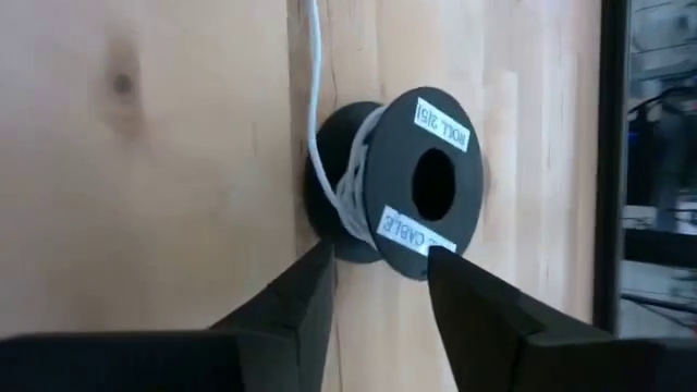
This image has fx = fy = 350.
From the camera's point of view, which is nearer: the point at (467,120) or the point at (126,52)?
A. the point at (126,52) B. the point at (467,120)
A.
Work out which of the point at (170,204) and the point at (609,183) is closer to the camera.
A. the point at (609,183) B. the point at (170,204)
B.
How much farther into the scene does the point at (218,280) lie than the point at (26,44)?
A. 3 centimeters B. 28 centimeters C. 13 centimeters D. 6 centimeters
A.
